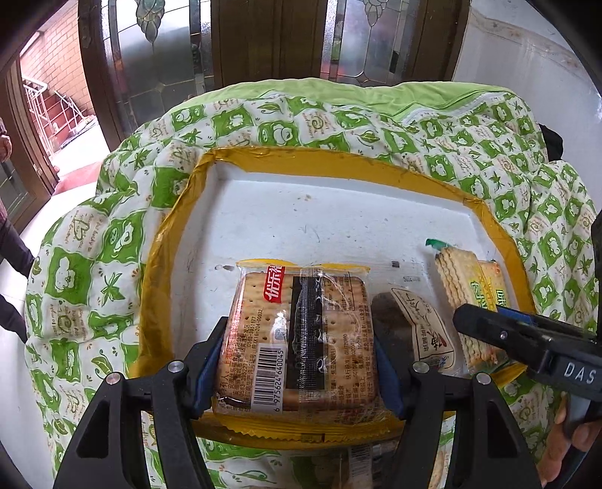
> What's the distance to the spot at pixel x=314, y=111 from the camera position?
20.9 centimeters
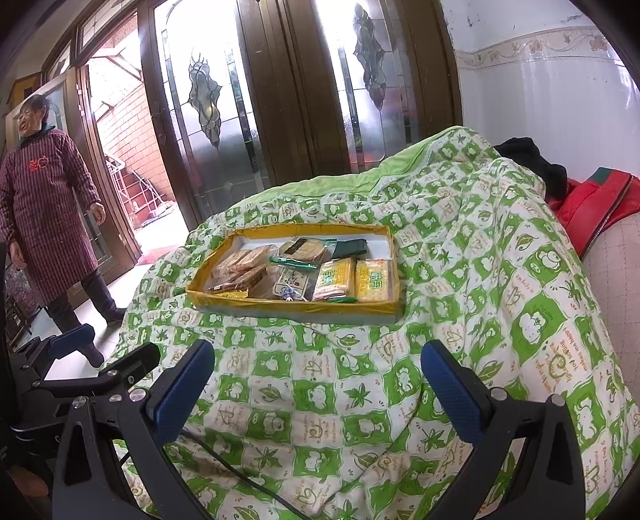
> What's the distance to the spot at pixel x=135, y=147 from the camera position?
309.9 centimeters
